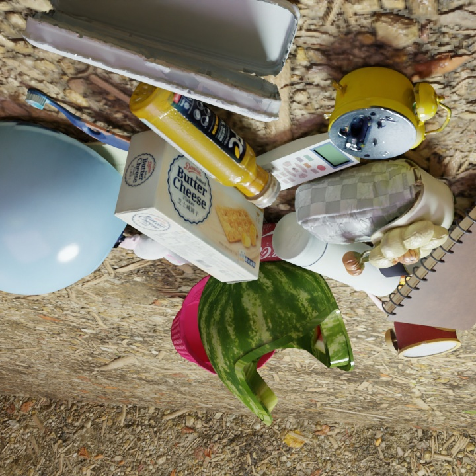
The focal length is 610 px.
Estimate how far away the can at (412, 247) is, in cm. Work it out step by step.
Opposite edges: (367, 257), (448, 233)
Physical size across the line of sight ≈ 11.6 cm
Apparent size = √((448 - 367)² + (257 - 233)²) = 84 px
Depth = focal length × physical size / apparent size = 610 × 11.6 / 84 = 84.2 cm
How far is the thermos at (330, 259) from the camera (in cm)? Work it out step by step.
Opposite edges: (274, 230), (397, 286)
Physical size across the line of sight ≈ 19.0 cm
Apparent size = √((397 - 274)² + (286 - 230)²) = 135 px
Depth = focal length × physical size / apparent size = 610 × 19.0 / 135 = 85.9 cm
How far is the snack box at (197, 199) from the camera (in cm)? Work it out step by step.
Opposite edges: (125, 166), (260, 260)
Physical size across the line of sight ≈ 19.7 cm
Apparent size = √((260 - 125)² + (260 - 166)²) = 165 px
Depth = focal length × physical size / apparent size = 610 × 19.7 / 165 = 72.8 cm
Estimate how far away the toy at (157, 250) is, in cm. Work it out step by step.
Opposite edges: (125, 237), (180, 265)
Physical size across the line of sight ≈ 9.7 cm
Apparent size = √((180 - 125)² + (265 - 237)²) = 62 px
Depth = focal length × physical size / apparent size = 610 × 9.7 / 62 = 95.4 cm
